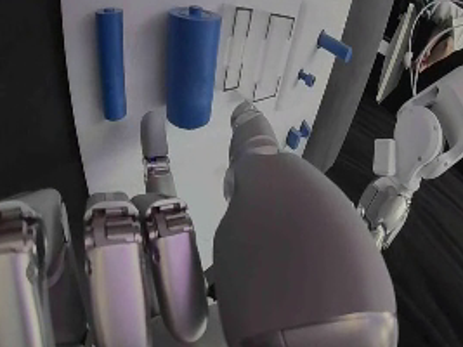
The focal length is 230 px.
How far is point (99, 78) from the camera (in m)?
0.125
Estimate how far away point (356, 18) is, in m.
0.348
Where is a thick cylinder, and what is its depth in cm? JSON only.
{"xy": [191, 66], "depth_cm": 13.0}
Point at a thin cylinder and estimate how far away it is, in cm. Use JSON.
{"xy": [111, 65], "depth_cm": 11.4}
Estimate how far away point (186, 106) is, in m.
0.145
